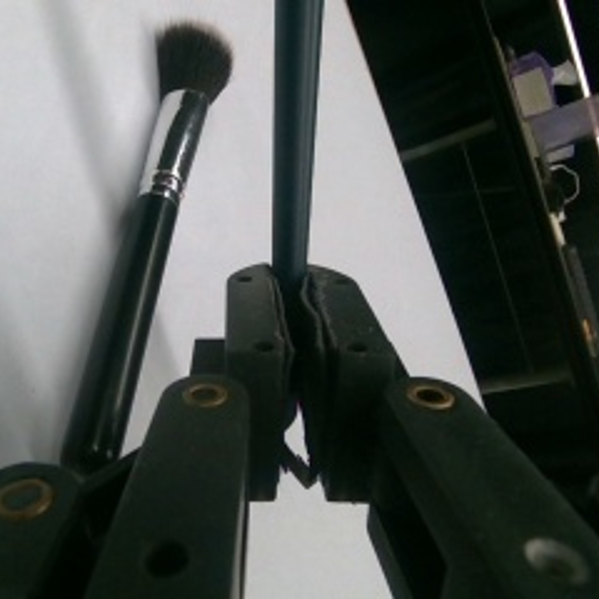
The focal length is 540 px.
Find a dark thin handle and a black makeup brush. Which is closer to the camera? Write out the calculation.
Dark thin handle: pixel (96, 433), depth ≈ 11.1 cm
Black makeup brush: pixel (195, 58), depth ≈ 17.4 cm
Compare the depths: 11.1 < 17.4
Answer: dark thin handle
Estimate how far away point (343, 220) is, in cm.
28.7
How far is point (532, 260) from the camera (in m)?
1.537
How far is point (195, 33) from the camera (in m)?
0.177
